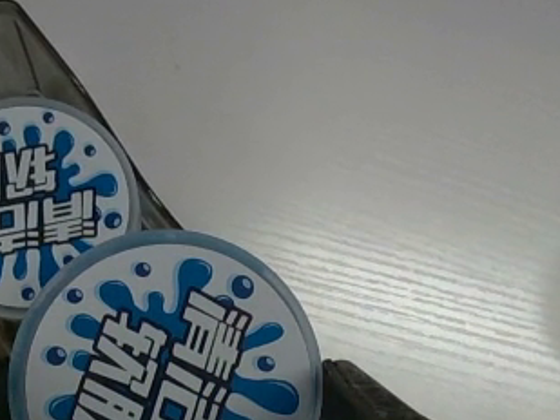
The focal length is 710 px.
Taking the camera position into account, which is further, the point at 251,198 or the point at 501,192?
the point at 501,192

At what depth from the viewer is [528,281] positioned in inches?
11.64

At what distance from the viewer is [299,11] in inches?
11.82

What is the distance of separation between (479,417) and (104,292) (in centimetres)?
19.5

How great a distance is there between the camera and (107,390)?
5.20 inches

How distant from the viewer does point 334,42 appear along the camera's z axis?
30.0 cm

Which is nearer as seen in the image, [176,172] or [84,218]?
[84,218]

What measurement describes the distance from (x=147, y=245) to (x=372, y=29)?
0.635ft

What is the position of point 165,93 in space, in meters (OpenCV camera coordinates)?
(-0.045, -0.045, 0.282)

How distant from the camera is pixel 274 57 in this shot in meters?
0.29

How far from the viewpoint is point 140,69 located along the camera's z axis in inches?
11.11

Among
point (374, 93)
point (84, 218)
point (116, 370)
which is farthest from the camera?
point (374, 93)

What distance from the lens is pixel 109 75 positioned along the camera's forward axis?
10.99 inches

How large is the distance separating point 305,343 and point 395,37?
194 millimetres

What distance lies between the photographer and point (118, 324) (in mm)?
135

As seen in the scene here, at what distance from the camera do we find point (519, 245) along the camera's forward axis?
0.30 metres

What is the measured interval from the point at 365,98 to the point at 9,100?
0.15 metres

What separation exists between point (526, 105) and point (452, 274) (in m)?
0.08

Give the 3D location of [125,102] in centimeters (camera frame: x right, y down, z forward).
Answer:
(-6.1, -4.2, 27.8)

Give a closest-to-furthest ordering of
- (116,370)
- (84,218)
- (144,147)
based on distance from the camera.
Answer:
1. (116,370)
2. (84,218)
3. (144,147)

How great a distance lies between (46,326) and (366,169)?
0.601 ft

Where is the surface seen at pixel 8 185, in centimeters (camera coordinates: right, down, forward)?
(-7.6, -0.7, 19.3)

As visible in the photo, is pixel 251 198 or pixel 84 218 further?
pixel 251 198
